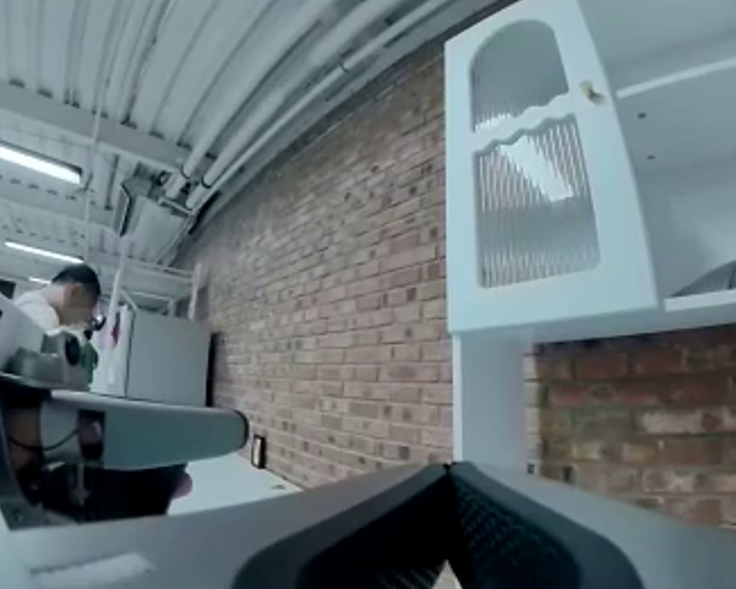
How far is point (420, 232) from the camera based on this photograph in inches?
40.42

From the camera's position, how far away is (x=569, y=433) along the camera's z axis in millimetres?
591

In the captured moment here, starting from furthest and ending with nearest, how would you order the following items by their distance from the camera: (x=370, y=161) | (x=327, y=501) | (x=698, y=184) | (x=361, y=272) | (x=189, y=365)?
(x=189, y=365)
(x=370, y=161)
(x=361, y=272)
(x=698, y=184)
(x=327, y=501)

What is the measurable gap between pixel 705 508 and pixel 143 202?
3821 millimetres

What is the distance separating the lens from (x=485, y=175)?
0.51 metres

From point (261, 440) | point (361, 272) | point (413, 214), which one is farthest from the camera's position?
point (261, 440)

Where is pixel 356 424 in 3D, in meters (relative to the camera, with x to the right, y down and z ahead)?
(-0.047, 0.424, 1.093)

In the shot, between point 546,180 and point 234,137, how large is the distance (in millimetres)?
1985

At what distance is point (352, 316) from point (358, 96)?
3.486 feet

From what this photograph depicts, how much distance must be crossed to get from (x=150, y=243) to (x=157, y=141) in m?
1.75

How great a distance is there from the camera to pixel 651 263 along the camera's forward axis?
0.969 feet

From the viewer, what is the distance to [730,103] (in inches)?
10.97

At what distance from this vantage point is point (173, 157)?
2.51m

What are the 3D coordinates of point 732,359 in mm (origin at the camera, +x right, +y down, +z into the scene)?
(620, 118, 375)

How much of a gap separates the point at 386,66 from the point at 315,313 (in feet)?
3.73

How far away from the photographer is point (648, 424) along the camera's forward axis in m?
0.47

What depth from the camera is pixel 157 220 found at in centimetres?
325.5

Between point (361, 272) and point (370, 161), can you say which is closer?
point (361, 272)

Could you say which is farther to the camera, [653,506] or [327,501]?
[653,506]

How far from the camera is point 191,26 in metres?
1.56

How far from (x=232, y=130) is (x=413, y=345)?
6.452ft

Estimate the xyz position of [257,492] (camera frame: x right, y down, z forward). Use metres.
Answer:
(-0.440, 0.727, 1.192)
